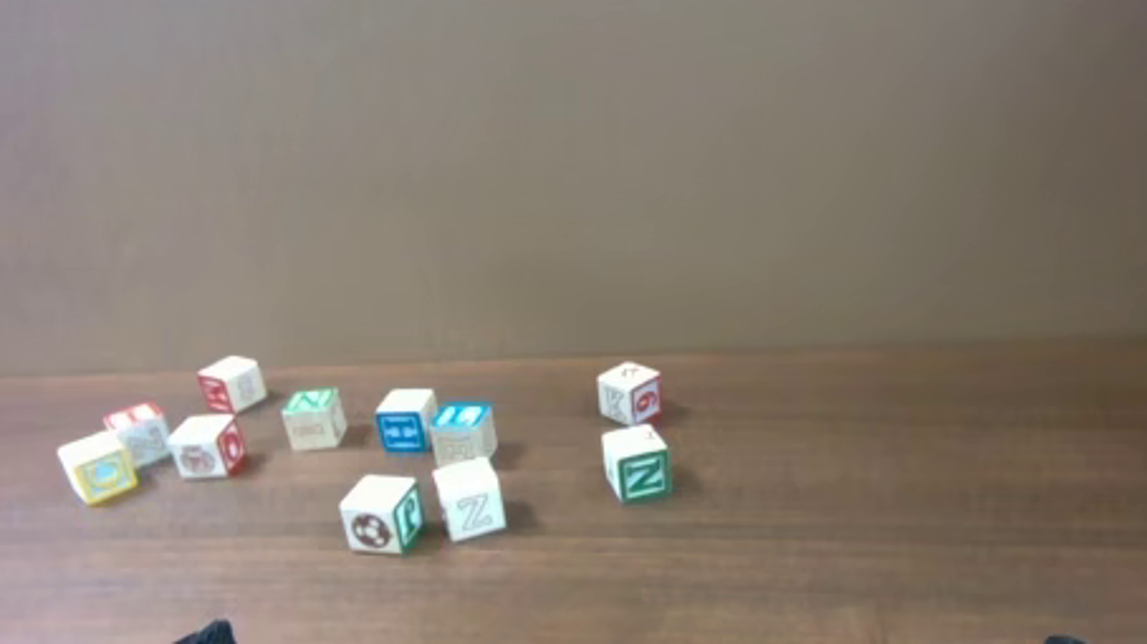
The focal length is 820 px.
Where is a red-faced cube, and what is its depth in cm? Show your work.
Location: (205, 440)
Edges: (197, 415), (217, 475)
Span in the image = √((217 − 197)² + (475 − 415)²) = 63 px
Physical span ≈ 4.0 cm
Depth = focal length × physical span / span in the image = 820 × 4.0 / 63 = 52.1 cm
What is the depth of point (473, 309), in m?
0.64
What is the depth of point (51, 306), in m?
0.67
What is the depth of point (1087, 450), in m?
0.47
